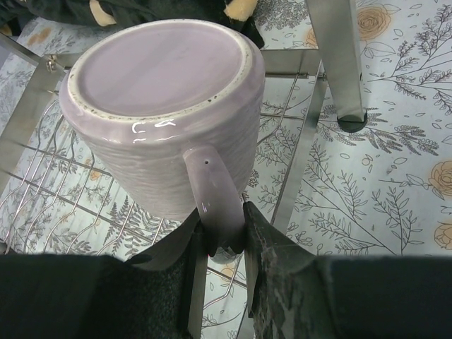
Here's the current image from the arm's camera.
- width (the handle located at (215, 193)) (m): 0.016
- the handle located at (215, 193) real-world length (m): 0.042
